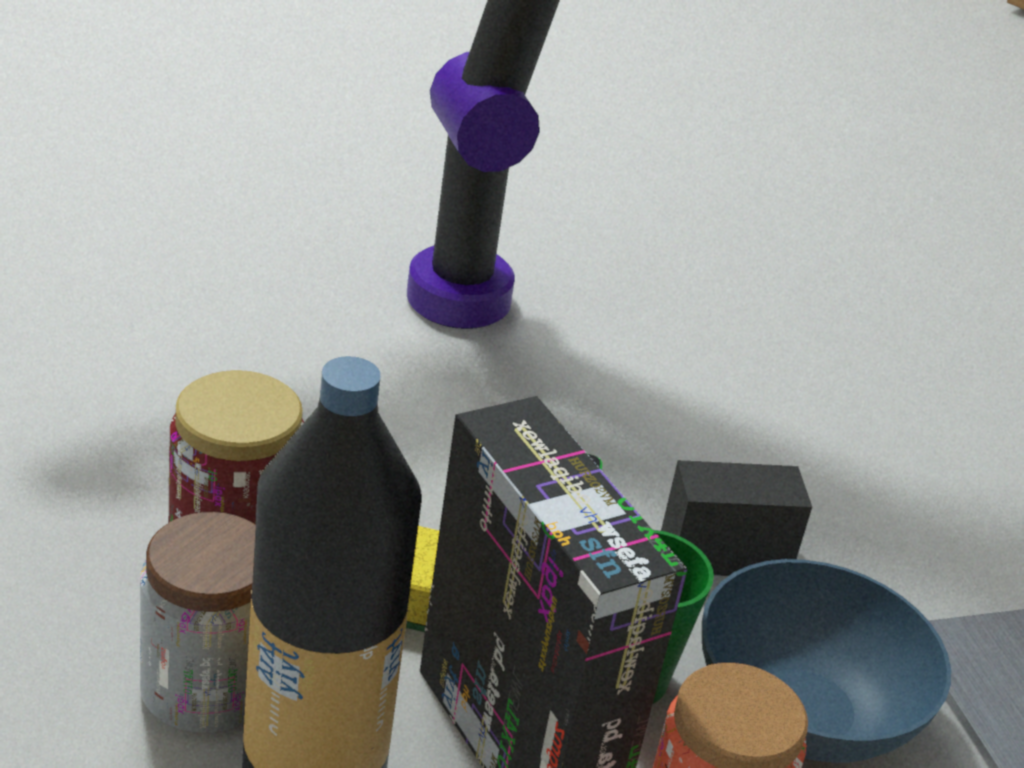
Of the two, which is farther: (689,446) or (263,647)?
(689,446)

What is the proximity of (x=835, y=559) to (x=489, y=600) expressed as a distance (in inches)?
14.65

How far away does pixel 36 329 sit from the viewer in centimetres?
138.0

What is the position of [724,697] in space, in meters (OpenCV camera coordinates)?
(0.119, 0.176, 0.950)

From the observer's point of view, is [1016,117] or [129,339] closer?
[129,339]

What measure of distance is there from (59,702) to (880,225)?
0.991 meters

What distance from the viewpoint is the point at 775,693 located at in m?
0.958

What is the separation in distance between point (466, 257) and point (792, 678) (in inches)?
18.71

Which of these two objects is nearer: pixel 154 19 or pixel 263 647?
pixel 263 647

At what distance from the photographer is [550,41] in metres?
1.968

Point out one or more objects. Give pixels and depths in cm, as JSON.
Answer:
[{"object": "box", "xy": [544, 598], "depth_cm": 94.6}, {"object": "bottle", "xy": [331, 584], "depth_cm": 88.5}]

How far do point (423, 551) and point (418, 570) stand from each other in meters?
0.020

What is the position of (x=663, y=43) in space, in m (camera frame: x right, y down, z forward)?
(0.180, -0.404, 2.005)

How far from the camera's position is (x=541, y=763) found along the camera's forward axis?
3.248 ft

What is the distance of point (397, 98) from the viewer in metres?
1.799

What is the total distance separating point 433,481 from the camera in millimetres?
1290

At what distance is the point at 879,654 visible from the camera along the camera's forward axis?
116.5 centimetres

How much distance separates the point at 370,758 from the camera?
98.4 centimetres
